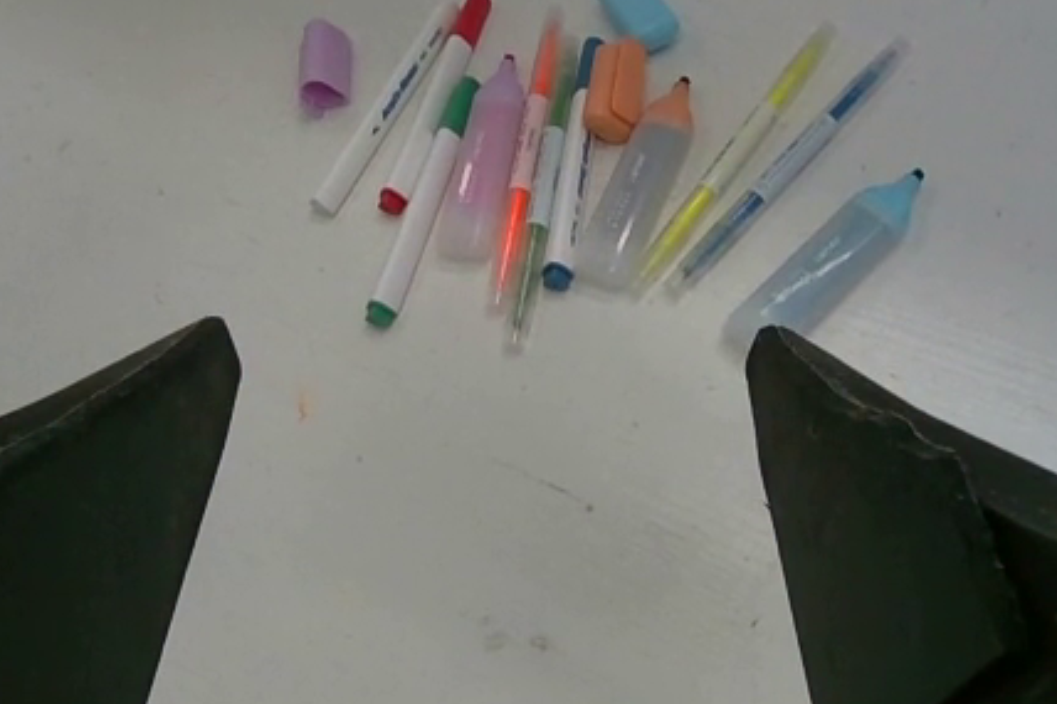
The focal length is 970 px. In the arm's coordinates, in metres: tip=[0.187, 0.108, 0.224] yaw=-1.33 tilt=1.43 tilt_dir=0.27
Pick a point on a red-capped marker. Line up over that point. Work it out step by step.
Red-capped marker: pixel (477, 6)
Going straight down, the gripper lands at: (624, 604)
Error right in the image ≈ -0.057 m
Error up in the image ≈ 0.270 m
Image right, in the arm's axes = (cos(yaw), sin(yaw)) = (cos(-1.33), sin(-1.33)) = (0.238, -0.971)
Image up, in the arm's axes = (-sin(yaw), cos(yaw)) = (0.971, 0.238)
Move = error right * image right + error up * image up = -0.057 * (0.238, -0.971) + 0.270 * (0.971, 0.238) = (0.249, 0.120) m
New position = tip + move = (0.187, 0.108) + (0.249, 0.120) = (0.436, 0.228) m
Distance to move = sqrt(0.249^2 + 0.120^2) = 0.276 m
Lined up before moving (within 0.02 m)? 0.276 >= 0.02, so no
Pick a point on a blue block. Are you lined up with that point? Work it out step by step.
Blue block: pixel (643, 18)
Going straight down, the gripper lands at: (624, 604)
Error right in the image ≈ 0.022 m
Error up in the image ≈ 0.243 m
Image right, in the arm's axes = (cos(yaw), sin(yaw)) = (cos(-1.33), sin(-1.33)) = (0.238, -0.971)
Image up, in the arm's axes = (-sin(yaw), cos(yaw)) = (0.971, 0.238)
Move = error right * image right + error up * image up = 0.022 * (0.238, -0.971) + 0.243 * (0.971, 0.238) = (0.241, 0.036) m
New position = tip + move = (0.187, 0.108) + (0.241, 0.036) = (0.428, 0.144) m
Distance to move = sqrt(0.241^2 + 0.036^2) = 0.244 m
Lined up (within 0.02 m)? 0.244 >= 0.02, so no
